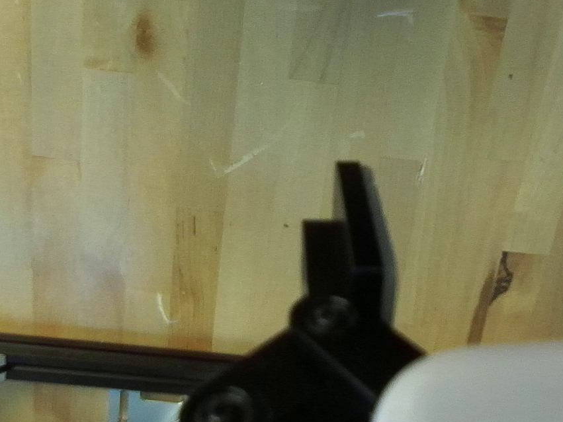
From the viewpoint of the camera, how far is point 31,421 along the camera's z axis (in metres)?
0.47

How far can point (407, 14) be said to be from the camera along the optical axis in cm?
36.6

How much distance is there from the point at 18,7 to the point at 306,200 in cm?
19.1

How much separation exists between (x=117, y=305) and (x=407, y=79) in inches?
8.86

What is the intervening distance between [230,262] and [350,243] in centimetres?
31.4

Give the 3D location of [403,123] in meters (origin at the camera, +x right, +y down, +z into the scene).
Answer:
(0.069, -0.050, 0.390)

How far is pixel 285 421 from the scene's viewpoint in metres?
0.10

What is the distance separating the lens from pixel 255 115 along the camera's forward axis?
38.9 centimetres

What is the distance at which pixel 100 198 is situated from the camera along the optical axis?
1.346ft

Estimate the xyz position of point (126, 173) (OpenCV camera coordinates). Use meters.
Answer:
(-0.090, -0.022, 0.404)

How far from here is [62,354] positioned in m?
0.44

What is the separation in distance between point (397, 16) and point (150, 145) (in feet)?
0.51

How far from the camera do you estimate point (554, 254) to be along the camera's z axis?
1.381 feet

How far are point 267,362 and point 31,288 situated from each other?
365 mm

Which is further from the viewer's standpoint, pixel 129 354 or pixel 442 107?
pixel 129 354

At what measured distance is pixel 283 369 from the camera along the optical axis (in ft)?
0.34

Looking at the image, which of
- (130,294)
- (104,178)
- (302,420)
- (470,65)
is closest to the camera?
(302,420)

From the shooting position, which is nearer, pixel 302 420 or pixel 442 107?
pixel 302 420

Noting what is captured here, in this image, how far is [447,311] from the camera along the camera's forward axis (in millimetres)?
437

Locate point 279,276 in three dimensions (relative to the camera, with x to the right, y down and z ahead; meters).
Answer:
(-0.001, 0.040, 0.429)

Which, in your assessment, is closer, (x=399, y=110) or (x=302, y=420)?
(x=302, y=420)

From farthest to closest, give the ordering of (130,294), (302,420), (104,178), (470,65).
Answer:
(130,294)
(104,178)
(470,65)
(302,420)

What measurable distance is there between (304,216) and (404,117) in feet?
0.27
